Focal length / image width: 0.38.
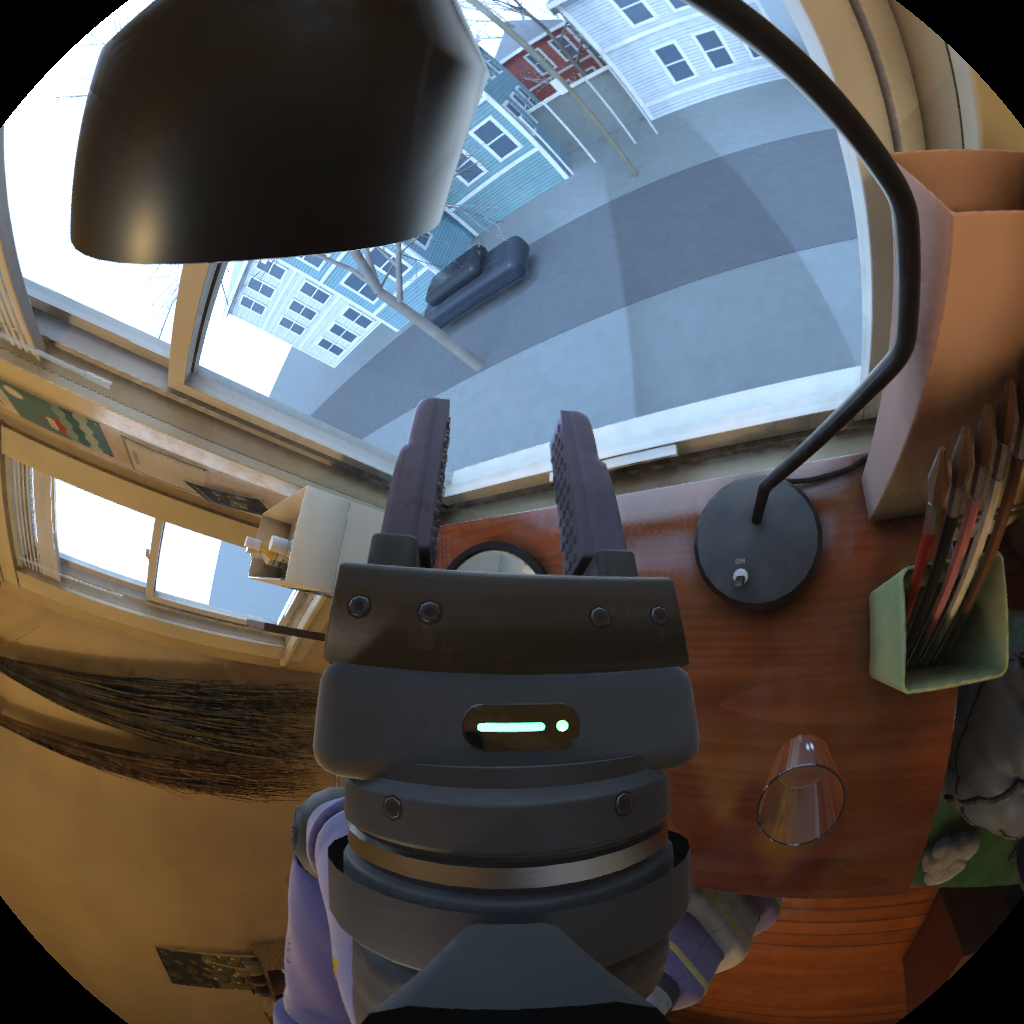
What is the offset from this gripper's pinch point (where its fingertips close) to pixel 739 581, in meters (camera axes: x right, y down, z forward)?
(0.227, 0.099, 0.204)

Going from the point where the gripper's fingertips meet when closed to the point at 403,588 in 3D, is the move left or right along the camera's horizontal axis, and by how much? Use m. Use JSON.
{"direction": "left", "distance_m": 0.017}

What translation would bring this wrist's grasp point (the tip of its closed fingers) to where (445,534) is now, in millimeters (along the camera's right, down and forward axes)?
(-127, 74, 620)

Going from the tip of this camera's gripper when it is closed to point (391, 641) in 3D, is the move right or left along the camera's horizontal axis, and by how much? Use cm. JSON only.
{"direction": "left", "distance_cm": 1.7}

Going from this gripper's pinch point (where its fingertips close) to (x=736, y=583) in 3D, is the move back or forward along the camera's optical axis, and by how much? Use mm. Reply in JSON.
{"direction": "forward", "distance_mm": 205}

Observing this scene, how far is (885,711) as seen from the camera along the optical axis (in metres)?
0.214

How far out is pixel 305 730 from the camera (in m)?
1.667

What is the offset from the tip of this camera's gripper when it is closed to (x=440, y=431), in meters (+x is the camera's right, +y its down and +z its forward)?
(-0.017, 0.007, -0.019)

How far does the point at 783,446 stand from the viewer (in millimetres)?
475

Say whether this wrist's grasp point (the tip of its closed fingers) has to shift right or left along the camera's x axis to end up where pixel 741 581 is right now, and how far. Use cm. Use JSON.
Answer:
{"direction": "right", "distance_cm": 22.9}

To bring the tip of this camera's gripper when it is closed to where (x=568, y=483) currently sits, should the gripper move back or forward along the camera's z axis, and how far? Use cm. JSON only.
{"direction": "back", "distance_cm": 2.1}

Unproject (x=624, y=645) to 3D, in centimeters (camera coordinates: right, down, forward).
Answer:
(2.1, 2.5, 6.7)

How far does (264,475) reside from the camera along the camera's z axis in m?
0.645

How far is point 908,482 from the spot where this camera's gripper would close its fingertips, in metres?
0.336

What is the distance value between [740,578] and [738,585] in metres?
0.011

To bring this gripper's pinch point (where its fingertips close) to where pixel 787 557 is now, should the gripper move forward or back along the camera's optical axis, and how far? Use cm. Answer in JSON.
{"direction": "forward", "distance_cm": 19.5}

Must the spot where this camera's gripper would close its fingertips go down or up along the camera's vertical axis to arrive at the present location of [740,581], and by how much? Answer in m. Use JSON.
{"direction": "down", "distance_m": 0.098}

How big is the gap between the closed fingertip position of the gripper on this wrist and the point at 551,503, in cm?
62.8
